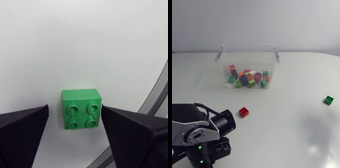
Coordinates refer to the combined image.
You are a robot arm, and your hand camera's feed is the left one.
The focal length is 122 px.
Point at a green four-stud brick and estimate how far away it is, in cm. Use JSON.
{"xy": [81, 108], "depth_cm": 9.7}
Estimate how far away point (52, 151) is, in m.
0.137
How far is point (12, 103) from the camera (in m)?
0.111
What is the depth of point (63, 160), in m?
0.146
